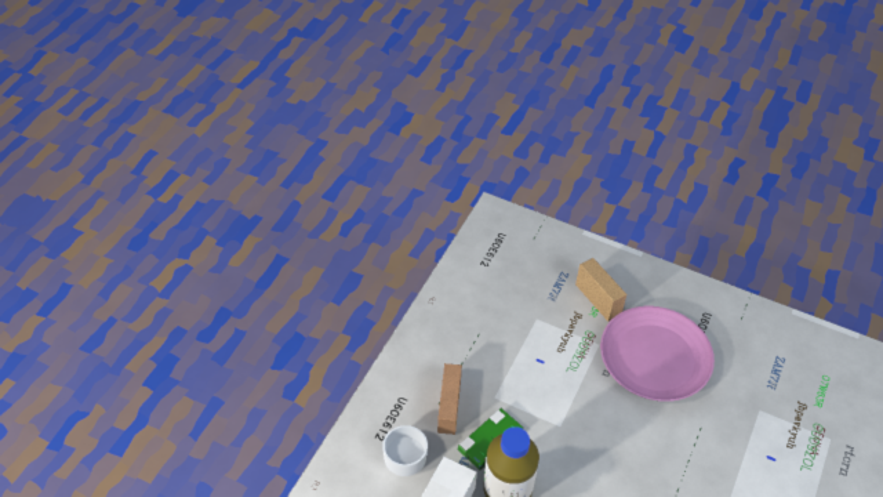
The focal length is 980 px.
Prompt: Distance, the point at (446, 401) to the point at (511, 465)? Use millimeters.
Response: 142

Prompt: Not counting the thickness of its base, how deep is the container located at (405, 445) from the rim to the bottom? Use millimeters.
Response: 21

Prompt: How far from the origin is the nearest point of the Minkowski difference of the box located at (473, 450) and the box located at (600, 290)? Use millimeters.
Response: 199

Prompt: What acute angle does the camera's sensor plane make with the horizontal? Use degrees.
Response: 39

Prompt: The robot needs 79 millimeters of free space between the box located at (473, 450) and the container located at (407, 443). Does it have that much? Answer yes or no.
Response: no

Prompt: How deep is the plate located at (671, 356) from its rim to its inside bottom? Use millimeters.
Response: 12

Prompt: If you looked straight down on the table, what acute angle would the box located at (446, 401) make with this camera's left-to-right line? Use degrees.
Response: 84

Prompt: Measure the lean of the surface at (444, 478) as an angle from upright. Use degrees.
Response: 90

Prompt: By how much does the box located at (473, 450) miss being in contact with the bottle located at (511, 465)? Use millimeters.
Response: 9

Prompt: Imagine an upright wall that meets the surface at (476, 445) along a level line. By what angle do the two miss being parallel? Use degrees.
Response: 90

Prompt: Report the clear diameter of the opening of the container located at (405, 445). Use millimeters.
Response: 47

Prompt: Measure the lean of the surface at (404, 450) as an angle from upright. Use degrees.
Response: 90

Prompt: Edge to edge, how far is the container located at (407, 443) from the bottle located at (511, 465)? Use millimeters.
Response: 70

